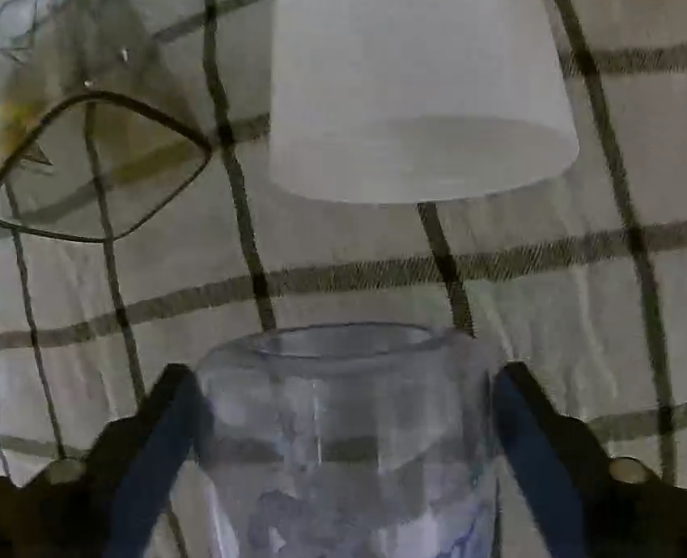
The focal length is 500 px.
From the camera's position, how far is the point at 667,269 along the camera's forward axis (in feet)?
0.40

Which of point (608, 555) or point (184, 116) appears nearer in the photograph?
point (608, 555)

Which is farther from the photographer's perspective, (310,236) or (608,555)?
(310,236)

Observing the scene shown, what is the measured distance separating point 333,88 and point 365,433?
0.212 ft

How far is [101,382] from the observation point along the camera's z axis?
18.2cm

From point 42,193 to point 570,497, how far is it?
0.22 metres

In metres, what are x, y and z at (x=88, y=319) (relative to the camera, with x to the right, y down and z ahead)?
(-0.103, 0.018, 0.183)

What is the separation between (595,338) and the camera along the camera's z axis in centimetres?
12.8

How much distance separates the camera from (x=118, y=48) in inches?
5.00

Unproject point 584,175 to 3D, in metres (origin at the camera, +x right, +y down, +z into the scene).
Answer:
(0.068, -0.028, 0.127)

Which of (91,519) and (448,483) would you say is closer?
(91,519)

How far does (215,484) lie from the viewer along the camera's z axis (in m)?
0.10

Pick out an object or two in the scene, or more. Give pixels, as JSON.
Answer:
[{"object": "smoky glass", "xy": [69, 106]}]

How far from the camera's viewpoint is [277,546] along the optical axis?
89mm

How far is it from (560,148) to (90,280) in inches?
6.82

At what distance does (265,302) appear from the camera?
0.16 m

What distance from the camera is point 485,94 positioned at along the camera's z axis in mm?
76

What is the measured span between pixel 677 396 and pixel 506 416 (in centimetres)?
6.4
